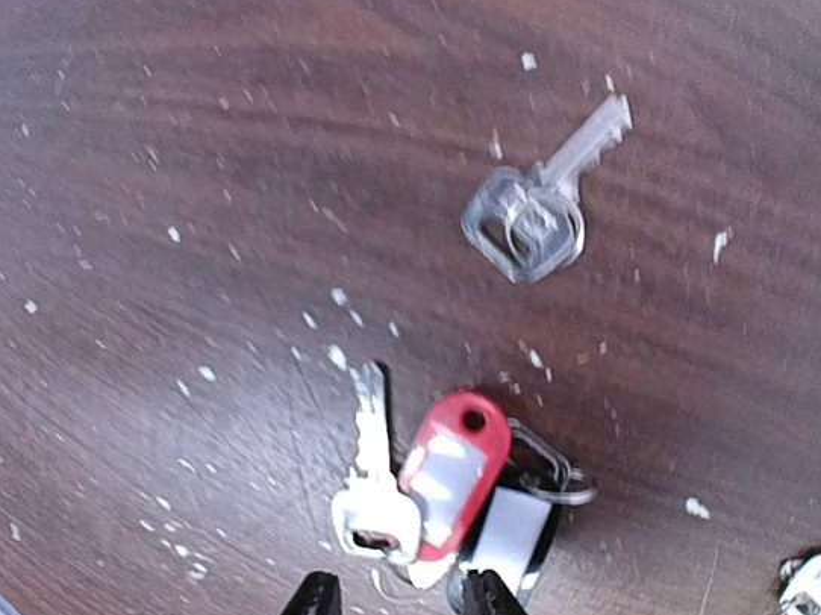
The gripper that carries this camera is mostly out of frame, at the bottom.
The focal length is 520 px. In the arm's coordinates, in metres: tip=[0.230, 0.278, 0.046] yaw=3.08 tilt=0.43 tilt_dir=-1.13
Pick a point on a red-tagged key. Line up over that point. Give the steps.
Red-tagged key: pixel (455, 462)
Spot straight below the gripper: (429, 527)
Offset right in the image ≈ 0.006 m
Offset up in the image ≈ 0.018 m
Image right, in the arm's axes = (cos(yaw), sin(yaw)) = (cos(3.08), sin(3.08)) = (-0.998, 0.062)
Image up, in the arm's axes = (-sin(yaw), cos(yaw)) = (-0.062, -0.998)
Move = offset right × image right + offset up × image up = 0.006 × (-0.998, 0.062) + 0.018 × (-0.062, -0.998) = (-0.007, -0.018) m
Goal = tip + move = (0.230, 0.278) + (-0.007, -0.018) = (0.223, 0.260) m
Length of the move = √((-0.007)² + (-0.018)²) = 0.019 m
Already lined up (within 0.02 m)? 0.019 < 0.02, so yes
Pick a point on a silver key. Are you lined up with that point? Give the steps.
Silver key: pixel (377, 520)
Spot straight below the gripper: (429, 527)
Offset right in the image ≈ -0.014 m
Offset up in the image ≈ 0.001 m
Image right, in the arm's axes = (cos(yaw), sin(yaw)) = (cos(3.08), sin(3.08)) = (-0.998, 0.062)
Image up, in the arm's axes = (-sin(yaw), cos(yaw)) = (-0.062, -0.998)
Move = offset right × image right + offset up × image up = -0.014 × (-0.998, 0.062) + 0.001 × (-0.062, -0.998) = (0.014, -0.002) m
Goal = tip + move = (0.230, 0.278) + (0.014, -0.002) = (0.244, 0.276) m
Length of the move = √(0.014² + (-0.002)²) = 0.014 m
Lined up (within 0.02 m)? 0.014 < 0.02, so yes
